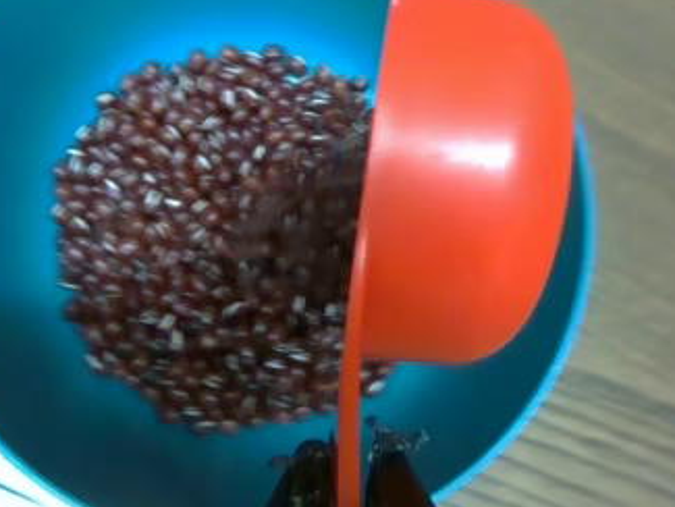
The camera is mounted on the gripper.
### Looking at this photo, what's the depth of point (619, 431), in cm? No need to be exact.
About 28 cm.

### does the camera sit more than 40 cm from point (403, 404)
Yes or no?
No.

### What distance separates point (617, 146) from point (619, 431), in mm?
About 124 mm.

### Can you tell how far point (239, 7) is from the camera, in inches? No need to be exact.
About 8 in.

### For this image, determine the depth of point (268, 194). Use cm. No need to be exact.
About 21 cm.

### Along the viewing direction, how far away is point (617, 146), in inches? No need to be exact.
About 12 in.

